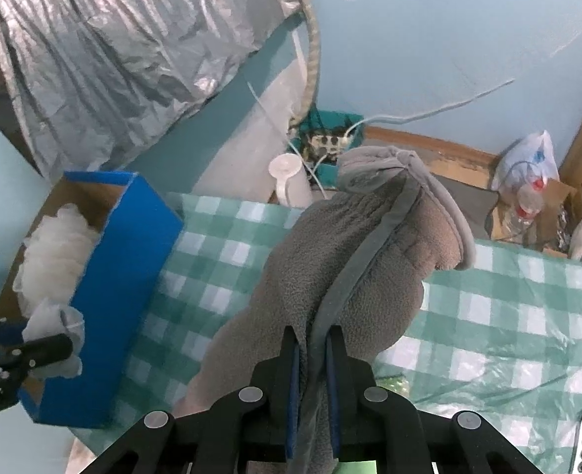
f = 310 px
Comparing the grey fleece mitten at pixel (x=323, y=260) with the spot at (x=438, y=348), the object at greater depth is the spot at (x=438, y=348).
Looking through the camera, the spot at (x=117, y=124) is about 523mm away.
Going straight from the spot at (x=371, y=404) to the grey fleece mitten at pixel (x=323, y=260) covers 60mm.
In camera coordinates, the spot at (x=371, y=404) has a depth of 68mm.
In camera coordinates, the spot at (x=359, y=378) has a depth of 82mm.
